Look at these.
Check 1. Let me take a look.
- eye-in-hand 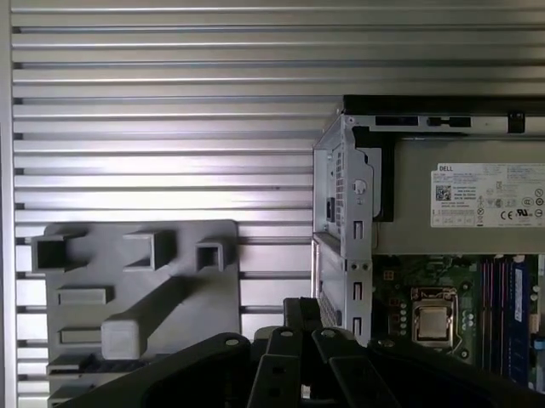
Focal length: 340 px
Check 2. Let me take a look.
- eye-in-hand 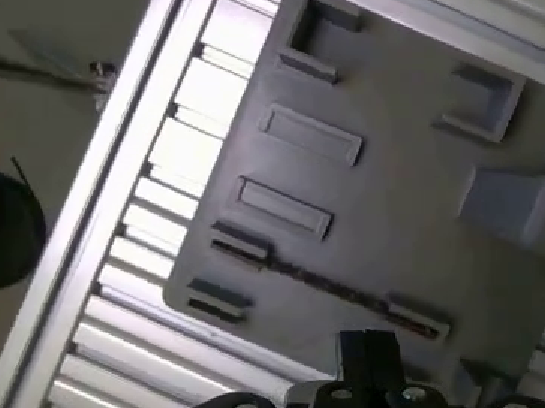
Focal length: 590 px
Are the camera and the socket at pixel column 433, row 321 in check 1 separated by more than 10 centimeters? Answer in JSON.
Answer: {"result": true}
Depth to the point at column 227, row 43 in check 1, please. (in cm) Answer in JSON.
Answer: {"result_cm": 37.3}
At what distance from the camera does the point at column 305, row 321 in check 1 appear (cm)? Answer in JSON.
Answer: {"result_cm": 13.7}
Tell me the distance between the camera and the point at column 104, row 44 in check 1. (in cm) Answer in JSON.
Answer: {"result_cm": 37.6}
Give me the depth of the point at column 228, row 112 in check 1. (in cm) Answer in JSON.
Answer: {"result_cm": 37.6}
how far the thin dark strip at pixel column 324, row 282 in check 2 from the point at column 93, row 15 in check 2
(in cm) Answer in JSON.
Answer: {"result_cm": 101.0}
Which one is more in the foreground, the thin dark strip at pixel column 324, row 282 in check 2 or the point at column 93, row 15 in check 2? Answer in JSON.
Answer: {"result": "thin dark strip at pixel column 324, row 282 in check 2"}
